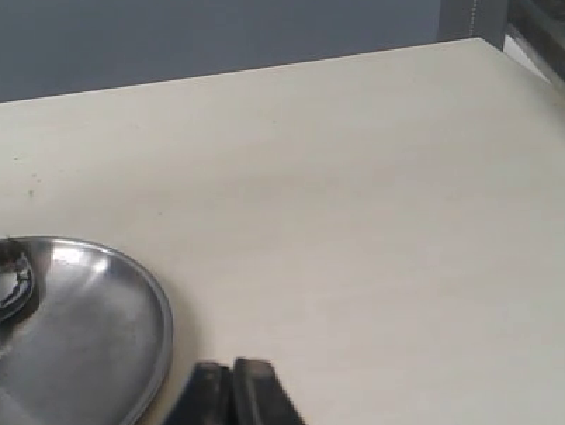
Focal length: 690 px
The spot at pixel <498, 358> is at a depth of 36.4 cm.
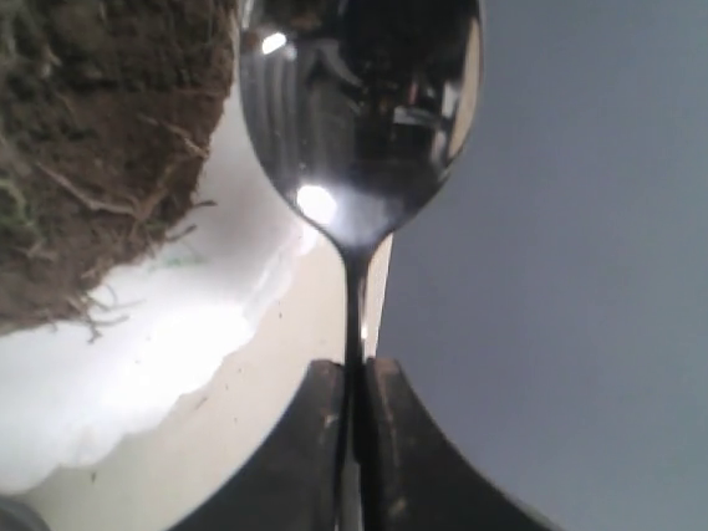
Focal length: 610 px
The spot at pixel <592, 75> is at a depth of 60.4 cm.
